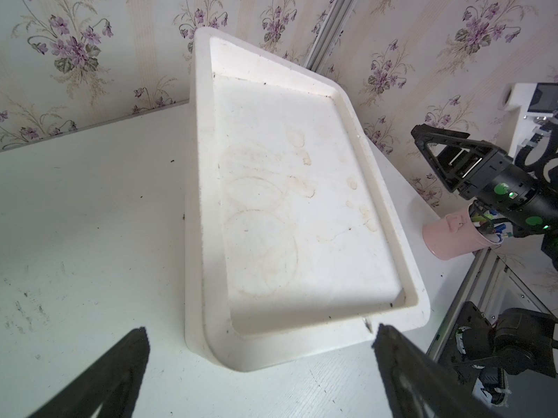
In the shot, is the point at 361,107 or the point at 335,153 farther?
the point at 361,107

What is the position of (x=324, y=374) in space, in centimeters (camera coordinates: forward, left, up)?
(39.6, -7.4, -25.7)

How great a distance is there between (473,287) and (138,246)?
0.754 metres

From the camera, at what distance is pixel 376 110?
761 millimetres

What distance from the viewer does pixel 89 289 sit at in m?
0.321

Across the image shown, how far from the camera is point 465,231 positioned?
1.801 feet

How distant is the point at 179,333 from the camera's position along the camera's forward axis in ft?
1.121

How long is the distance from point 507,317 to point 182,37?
785 millimetres

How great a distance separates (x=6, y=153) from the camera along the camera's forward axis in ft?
1.154

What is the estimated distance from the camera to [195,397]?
31.8 centimetres

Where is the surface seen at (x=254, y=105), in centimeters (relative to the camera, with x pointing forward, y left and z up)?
(24.6, 2.7, 10.3)

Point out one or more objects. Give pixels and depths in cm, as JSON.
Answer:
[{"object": "pink cup", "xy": [454, 235], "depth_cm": 56.7}]

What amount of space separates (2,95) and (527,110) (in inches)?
28.15

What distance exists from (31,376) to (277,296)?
33.7 centimetres

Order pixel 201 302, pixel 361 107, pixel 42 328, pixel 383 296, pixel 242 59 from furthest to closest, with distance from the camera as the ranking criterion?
1. pixel 361 107
2. pixel 42 328
3. pixel 242 59
4. pixel 383 296
5. pixel 201 302

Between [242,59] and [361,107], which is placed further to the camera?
[361,107]

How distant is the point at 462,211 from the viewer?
0.566 metres

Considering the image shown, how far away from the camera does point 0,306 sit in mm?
279
